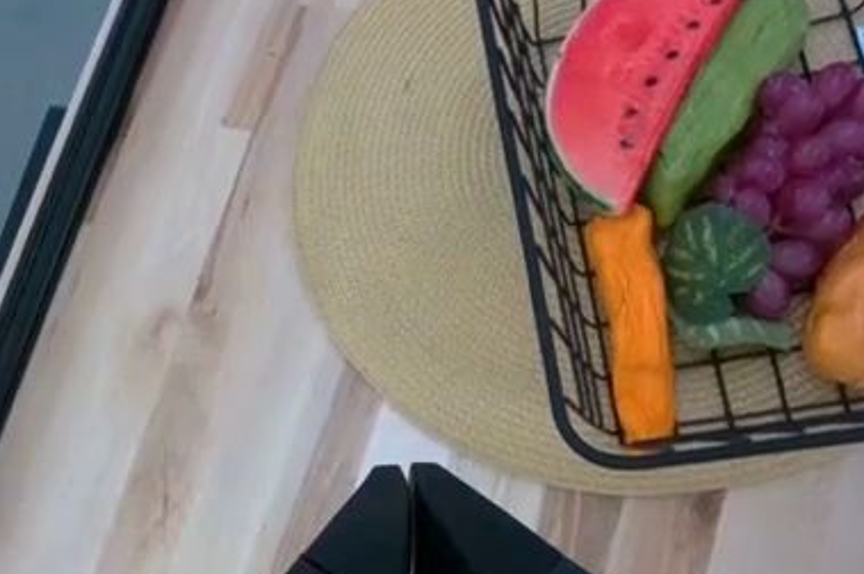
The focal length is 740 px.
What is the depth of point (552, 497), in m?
0.371
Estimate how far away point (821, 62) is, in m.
0.381
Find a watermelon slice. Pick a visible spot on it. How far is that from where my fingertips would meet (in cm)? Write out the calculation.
Where the fingertips would meet: at (403, 498), depth ~ 11.0 cm
Watermelon slice: at (639, 42), depth ~ 35.8 cm
Forward = object depth - fingertip depth = 35.8 - 11.0 = 24.8 cm
Right of the fingertips ~ 13.9 cm
Down from the fingertips ~ -17.9 cm
Distance = sqrt(forward**2 + right**2 + down**2) = sqrt(24.8**2 + 13.9**2 + (-17.9)**2) = 33.6 cm
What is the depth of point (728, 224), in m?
0.325
